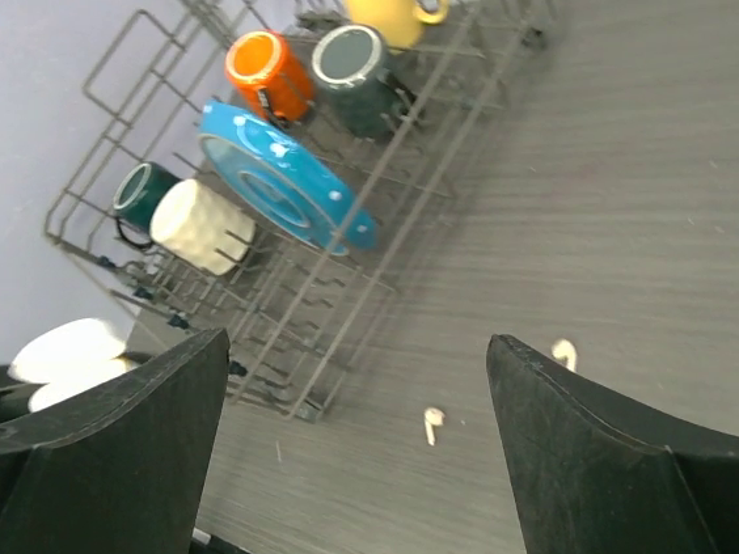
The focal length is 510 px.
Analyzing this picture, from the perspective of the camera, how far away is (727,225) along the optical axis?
0.417 meters

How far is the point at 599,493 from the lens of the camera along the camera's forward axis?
81mm

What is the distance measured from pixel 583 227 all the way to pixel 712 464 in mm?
453

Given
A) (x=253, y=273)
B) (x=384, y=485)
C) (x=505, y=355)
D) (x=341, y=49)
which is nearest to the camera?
(x=505, y=355)

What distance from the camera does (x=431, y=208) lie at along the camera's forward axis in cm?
56.2

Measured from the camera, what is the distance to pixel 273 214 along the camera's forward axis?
1.764ft

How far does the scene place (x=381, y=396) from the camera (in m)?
0.497

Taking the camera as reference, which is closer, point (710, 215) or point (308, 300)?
point (710, 215)

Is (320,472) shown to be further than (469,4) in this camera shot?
No

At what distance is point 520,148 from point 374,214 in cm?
17.3

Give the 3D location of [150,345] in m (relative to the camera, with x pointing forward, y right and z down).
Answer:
(0.684, -0.295, 0.092)

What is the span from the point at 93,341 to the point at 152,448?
0.138m

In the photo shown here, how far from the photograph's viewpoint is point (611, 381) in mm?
409

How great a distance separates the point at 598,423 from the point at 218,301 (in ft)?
1.973

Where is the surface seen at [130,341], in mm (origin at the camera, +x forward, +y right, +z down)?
(707, -333, 90)

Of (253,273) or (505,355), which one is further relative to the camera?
(253,273)

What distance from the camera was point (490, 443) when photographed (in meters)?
0.432

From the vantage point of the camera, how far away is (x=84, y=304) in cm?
72.9

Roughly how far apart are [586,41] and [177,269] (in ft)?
1.888

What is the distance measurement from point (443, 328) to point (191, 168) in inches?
20.42

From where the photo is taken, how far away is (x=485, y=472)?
42.5 cm

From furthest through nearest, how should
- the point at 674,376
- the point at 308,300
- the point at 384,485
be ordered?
the point at 308,300
the point at 384,485
the point at 674,376

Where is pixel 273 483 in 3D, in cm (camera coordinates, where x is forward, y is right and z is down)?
(51.3, -9.8, 21.0)
